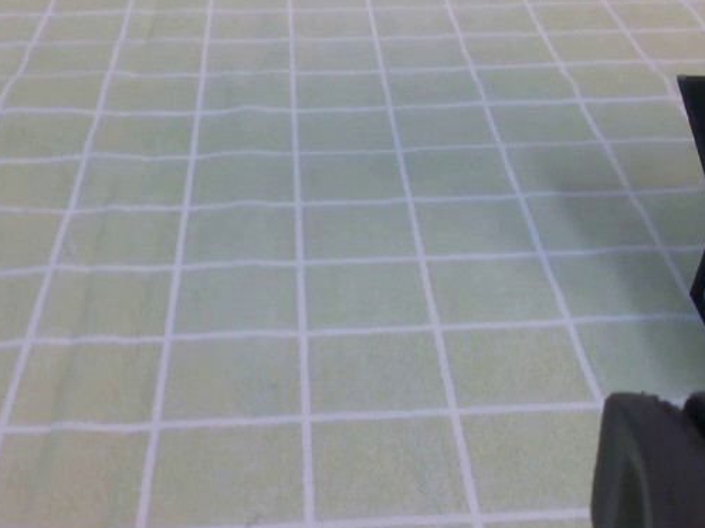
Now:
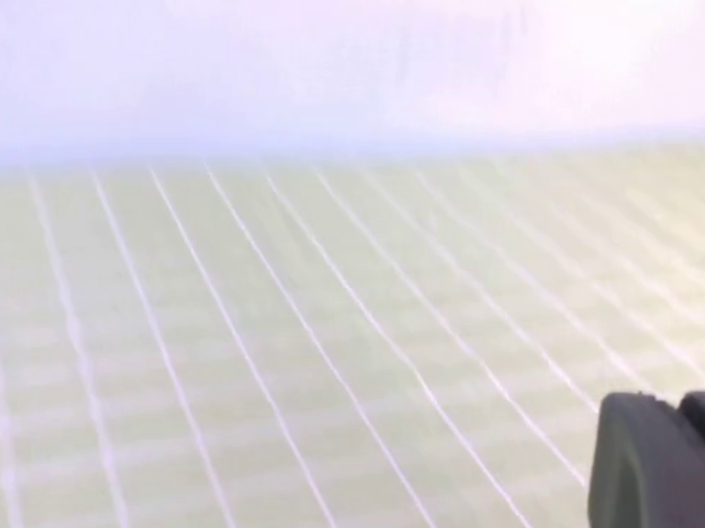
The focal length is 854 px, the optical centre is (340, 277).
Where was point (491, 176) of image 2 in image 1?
out of view
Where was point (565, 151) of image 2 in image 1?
out of view
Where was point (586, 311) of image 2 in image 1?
out of view
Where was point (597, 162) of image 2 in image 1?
out of view
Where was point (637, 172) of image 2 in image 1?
out of view
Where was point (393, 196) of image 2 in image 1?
out of view
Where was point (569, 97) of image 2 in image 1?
out of view
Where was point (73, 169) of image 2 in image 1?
out of view
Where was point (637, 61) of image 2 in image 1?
out of view
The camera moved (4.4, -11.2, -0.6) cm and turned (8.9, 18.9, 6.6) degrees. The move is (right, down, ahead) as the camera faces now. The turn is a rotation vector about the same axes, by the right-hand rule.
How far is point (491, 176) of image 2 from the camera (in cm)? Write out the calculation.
In image 1: out of view, so can't triangulate
Estimated depth ≈ 81.7 cm
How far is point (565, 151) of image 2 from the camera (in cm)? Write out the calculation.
In image 1: out of view, so can't triangulate
Estimated depth ≈ 88.5 cm
